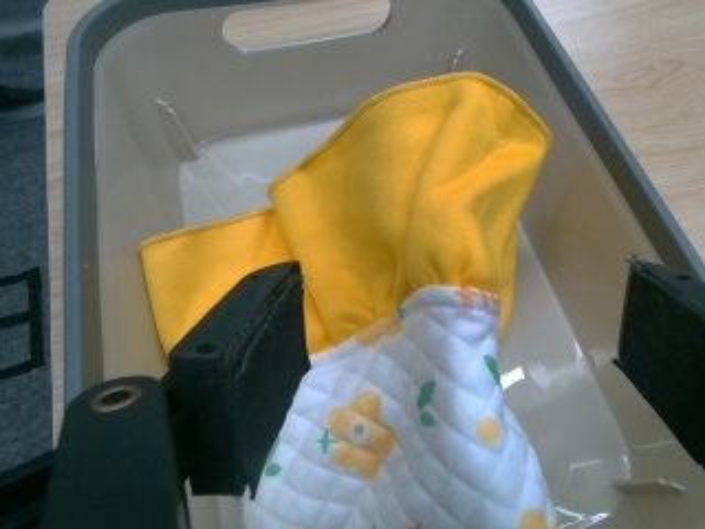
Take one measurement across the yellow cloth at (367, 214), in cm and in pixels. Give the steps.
True size ≈ 14.2 cm
Edges: (146, 241), (525, 196)
Size in the image = √((525 - 146)² + (241 - 196)²) = 382 px
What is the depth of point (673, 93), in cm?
32.6
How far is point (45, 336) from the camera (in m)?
0.835
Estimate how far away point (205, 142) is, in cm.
26.9
